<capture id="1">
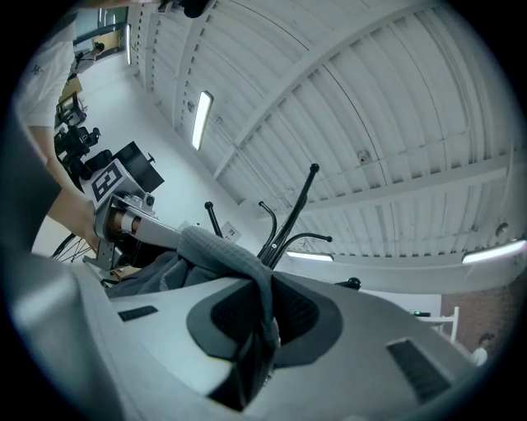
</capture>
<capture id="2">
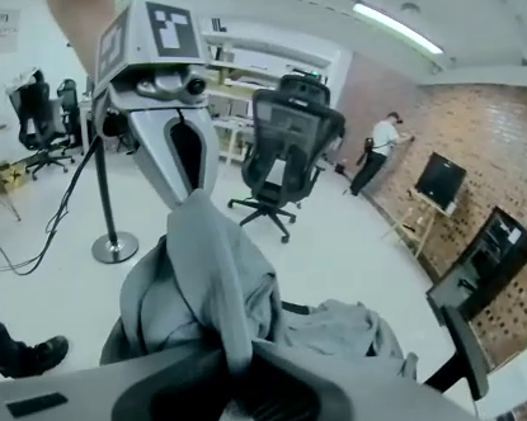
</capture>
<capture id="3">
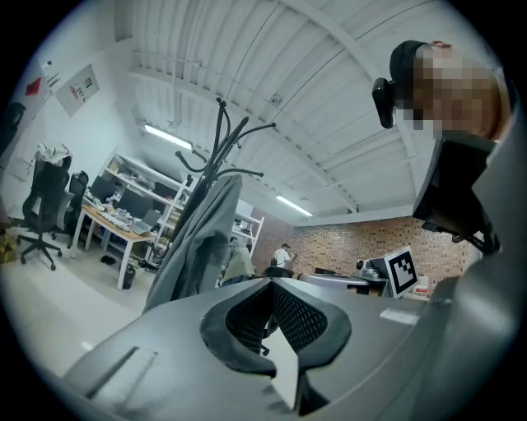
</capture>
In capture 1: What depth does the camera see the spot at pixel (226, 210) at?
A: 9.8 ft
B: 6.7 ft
A

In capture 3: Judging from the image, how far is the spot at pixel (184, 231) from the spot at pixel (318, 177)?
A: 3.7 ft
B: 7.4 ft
B

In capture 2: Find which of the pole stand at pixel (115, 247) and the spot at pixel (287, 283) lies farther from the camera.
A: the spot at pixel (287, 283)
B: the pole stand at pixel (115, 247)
A

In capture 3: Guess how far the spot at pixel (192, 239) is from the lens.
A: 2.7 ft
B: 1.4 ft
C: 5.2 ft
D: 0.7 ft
D

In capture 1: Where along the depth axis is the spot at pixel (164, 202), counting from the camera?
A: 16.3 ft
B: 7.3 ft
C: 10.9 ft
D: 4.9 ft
B

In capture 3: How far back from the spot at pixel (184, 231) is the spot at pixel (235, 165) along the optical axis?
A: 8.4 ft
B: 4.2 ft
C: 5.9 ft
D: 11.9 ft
A

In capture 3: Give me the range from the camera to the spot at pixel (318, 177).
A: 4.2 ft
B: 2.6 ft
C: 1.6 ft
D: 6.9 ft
D

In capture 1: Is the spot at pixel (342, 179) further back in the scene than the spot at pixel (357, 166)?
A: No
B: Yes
B

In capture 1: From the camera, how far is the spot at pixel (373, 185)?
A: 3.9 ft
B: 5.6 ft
A

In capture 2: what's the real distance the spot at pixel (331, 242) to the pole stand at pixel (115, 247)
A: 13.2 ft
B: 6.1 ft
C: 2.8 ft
B

